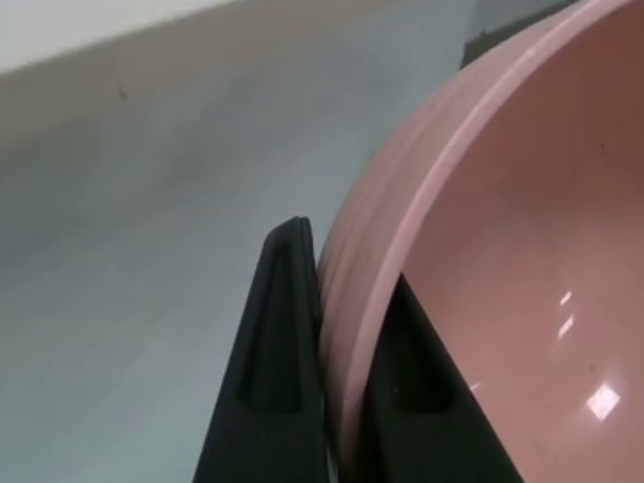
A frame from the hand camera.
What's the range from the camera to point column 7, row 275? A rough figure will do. About 173 mm
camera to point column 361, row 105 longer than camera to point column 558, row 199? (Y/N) Y
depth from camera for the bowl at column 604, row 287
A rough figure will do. About 165 mm
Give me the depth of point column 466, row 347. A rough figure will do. About 156 mm
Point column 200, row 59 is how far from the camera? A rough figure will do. About 173 mm
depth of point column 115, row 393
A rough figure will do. About 245 mm
